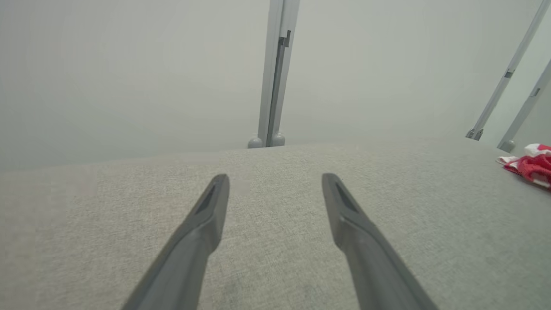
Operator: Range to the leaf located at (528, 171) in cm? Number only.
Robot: Not found
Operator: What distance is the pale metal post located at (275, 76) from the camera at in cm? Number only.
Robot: 59.0
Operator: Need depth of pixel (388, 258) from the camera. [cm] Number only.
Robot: 6.2
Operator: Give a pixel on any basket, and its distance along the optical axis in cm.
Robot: Not in this picture
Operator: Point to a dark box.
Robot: No dark box in view
